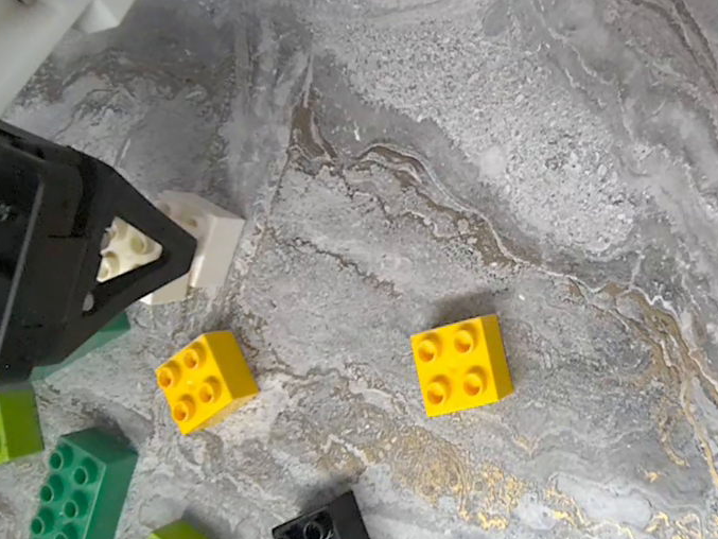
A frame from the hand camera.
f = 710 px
How much farther the point at (117, 157) is than the point at (393, 20) from the camera: 0.080 m.
The segment joining the point at (494, 250) and the point at (117, 157) has a length of 0.207 m.
Of the pair the point at (501, 56) and the point at (196, 180), the one farther out is the point at (196, 180).
A straight line from the point at (501, 56) to the point at (210, 361) would be 0.180 m long.
The point at (511, 141) lies at roughly 0.292 m from the camera.
In this image, the depth of the point at (494, 250) is roughly 0.296 m.
The camera is separated from the point at (210, 361) by 0.346 m.
